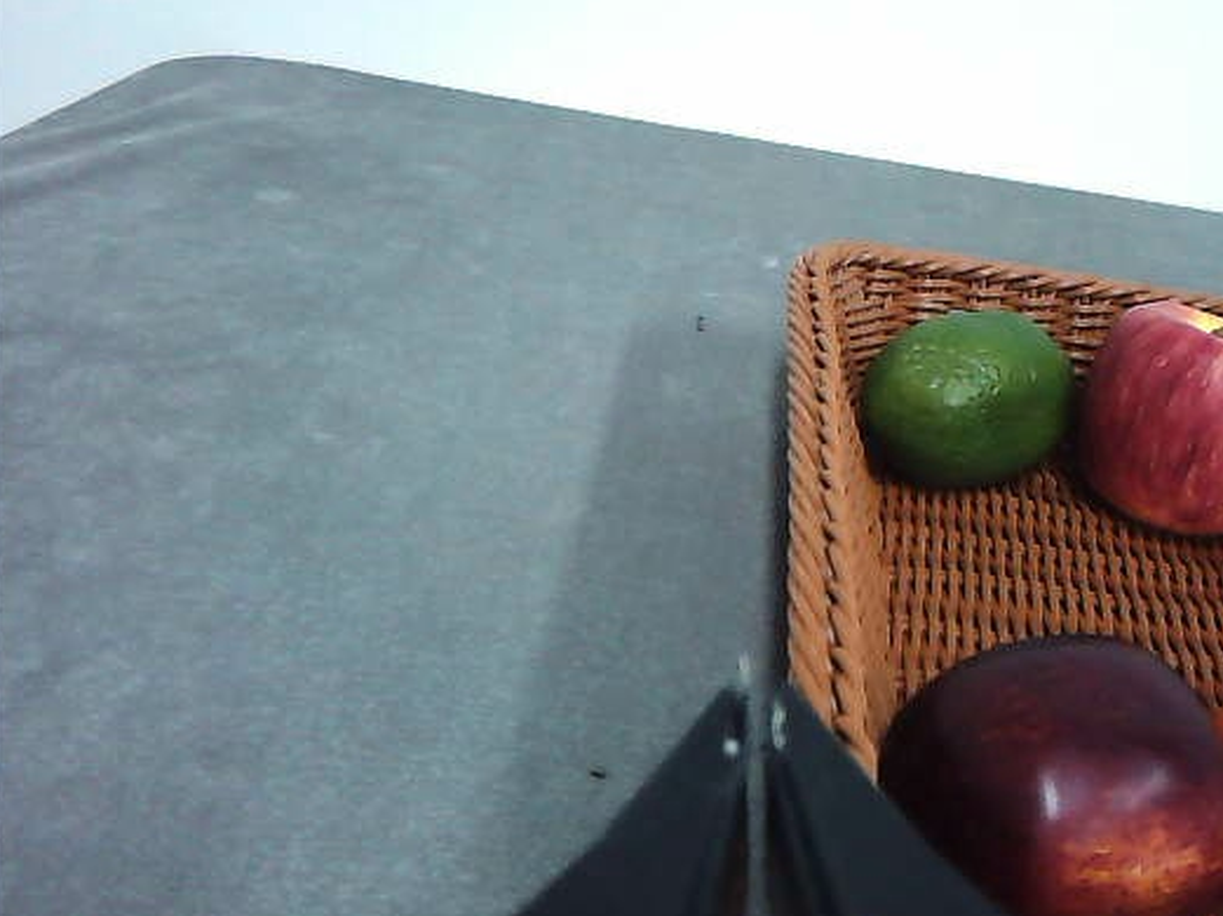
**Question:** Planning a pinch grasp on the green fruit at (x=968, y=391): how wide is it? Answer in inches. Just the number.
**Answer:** 2.8

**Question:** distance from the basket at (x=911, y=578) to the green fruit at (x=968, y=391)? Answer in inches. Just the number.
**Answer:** 2.4

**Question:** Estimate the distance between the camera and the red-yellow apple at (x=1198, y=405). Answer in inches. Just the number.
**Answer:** 12.8

